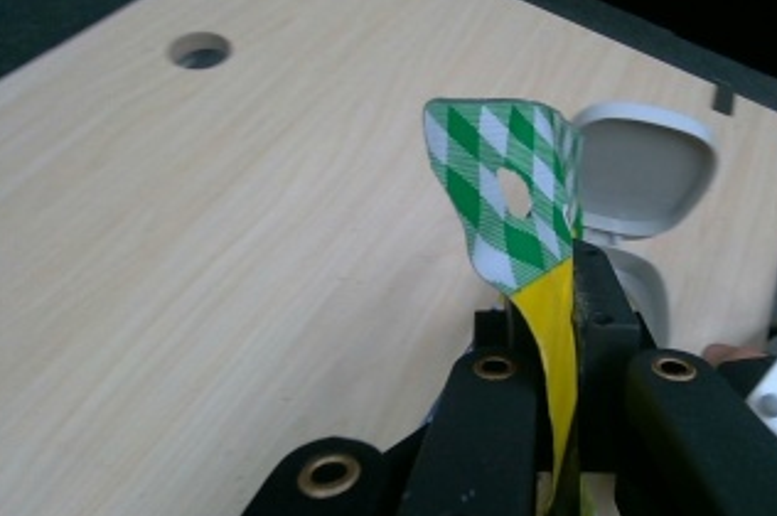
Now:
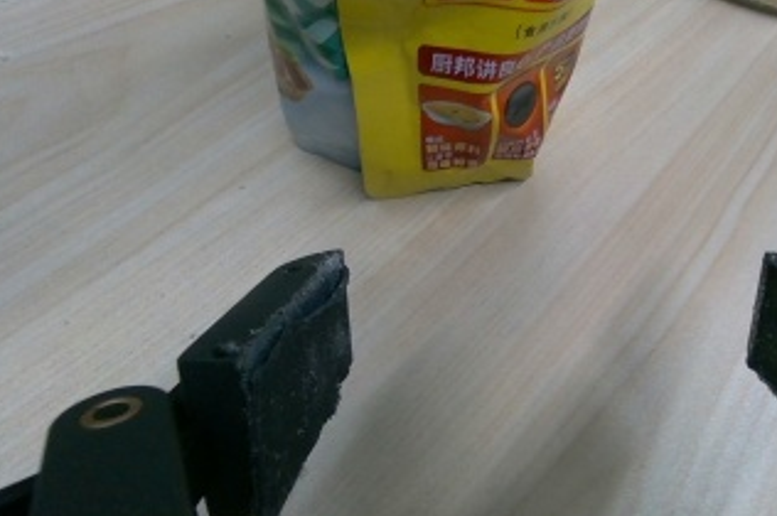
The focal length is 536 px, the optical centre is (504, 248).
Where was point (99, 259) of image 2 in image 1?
out of view
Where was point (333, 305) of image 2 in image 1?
on the gripper
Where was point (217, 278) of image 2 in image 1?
out of view
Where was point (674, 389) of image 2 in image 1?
out of view
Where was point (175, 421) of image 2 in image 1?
on the gripper
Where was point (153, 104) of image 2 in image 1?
out of view
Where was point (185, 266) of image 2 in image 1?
out of view
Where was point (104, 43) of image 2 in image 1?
out of view
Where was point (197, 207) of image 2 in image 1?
out of view
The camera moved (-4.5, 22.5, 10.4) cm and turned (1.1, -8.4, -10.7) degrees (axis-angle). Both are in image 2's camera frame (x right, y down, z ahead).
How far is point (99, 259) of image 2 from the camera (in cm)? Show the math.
Same point in image 1: out of view, so can't triangulate
Depth ≈ 12.5 cm
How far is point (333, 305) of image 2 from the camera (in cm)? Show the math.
Same point in image 1: it moves with the camera, so can't triangulate
Depth ≈ 8.4 cm
